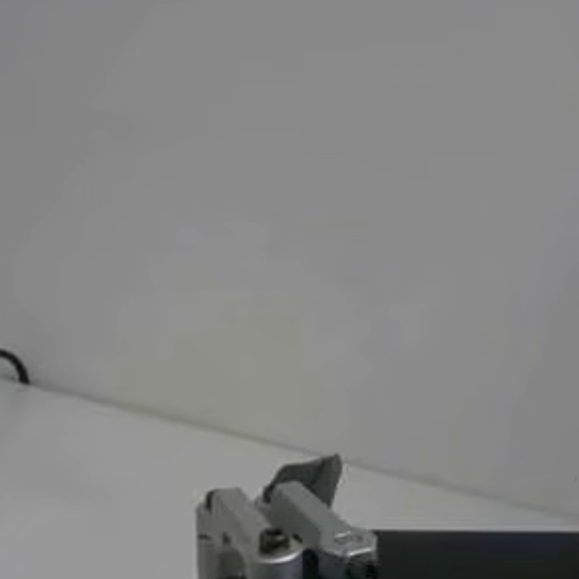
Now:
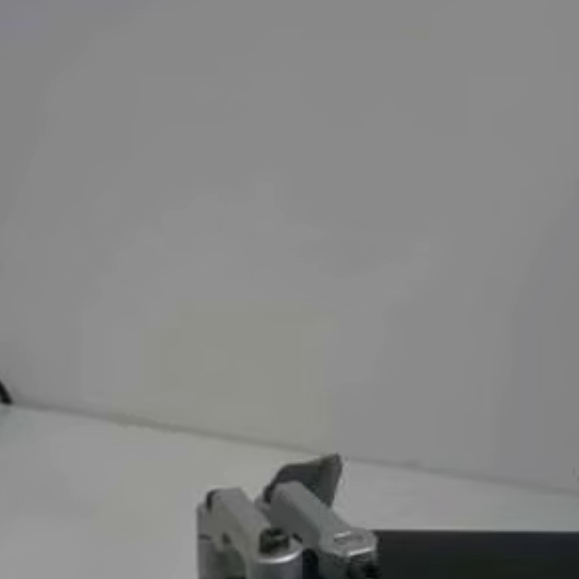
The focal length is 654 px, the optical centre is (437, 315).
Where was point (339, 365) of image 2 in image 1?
[362, 369]
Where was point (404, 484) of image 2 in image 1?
[420, 498]
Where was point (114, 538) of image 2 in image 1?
[120, 528]
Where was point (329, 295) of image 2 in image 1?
[357, 297]
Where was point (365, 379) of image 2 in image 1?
[387, 385]
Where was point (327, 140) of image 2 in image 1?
[368, 139]
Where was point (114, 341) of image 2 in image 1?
[137, 328]
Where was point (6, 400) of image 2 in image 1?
[25, 380]
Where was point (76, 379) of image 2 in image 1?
[96, 363]
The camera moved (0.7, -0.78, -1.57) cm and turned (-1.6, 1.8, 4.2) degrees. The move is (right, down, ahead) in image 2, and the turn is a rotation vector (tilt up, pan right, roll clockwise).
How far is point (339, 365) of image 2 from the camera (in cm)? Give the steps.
In image 1: (362, 369)
Lens distortion: small
Corrected for the turn = (362, 369) rotated by (1.6, -1.8, -4.2) degrees = (345, 357)
Disparity in y = 357 − 365 = -8 px, too small to triangulate
Depth ≈ 55.1 cm
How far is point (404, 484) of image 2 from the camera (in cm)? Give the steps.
In image 1: (420, 498)
Lens distortion: small
Corrected for the turn = (420, 498) rotated by (1.6, -1.8, -4.2) degrees = (412, 480)
Disparity in x = 412 − 404 = 8 px, too small to triangulate
Depth ≈ 53.7 cm
